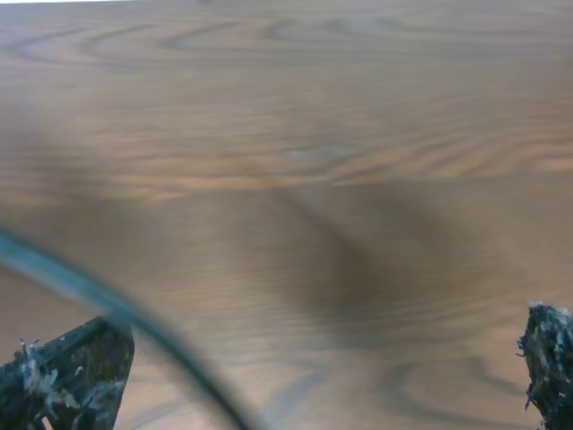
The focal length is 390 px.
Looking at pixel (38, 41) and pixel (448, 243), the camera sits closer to pixel (448, 243).
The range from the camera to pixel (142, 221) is 390 millimetres.
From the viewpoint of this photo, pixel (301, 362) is 316 millimetres away.
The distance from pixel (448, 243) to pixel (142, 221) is 297 millimetres.
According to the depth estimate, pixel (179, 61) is 508 millimetres from the camera.
